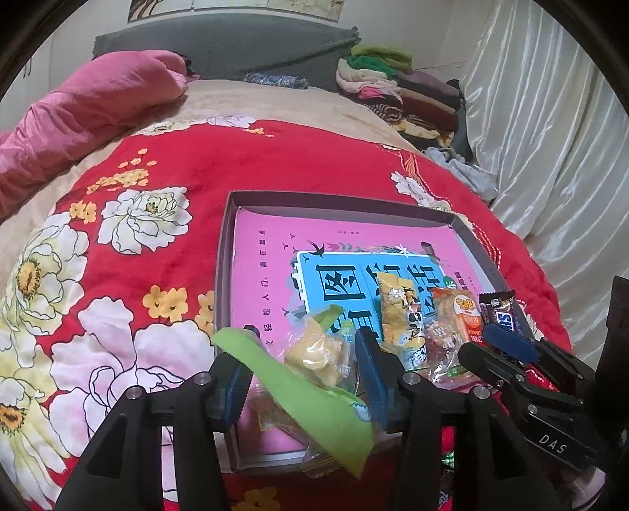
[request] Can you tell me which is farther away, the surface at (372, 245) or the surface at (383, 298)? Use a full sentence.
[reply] Between the surface at (372, 245) and the surface at (383, 298), the object deeper in the scene is the surface at (372, 245).
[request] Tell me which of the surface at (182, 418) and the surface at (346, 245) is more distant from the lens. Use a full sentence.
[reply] As for the surface at (182, 418) and the surface at (346, 245), the farther away is the surface at (346, 245).
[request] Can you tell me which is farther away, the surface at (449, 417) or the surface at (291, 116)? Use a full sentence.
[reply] In terms of distance to the camera, between the surface at (449, 417) and the surface at (291, 116) the larger belongs to the surface at (291, 116).
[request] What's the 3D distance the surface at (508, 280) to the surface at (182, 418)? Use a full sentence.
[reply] The surface at (508, 280) and the surface at (182, 418) sit about 16.1 in from each other.
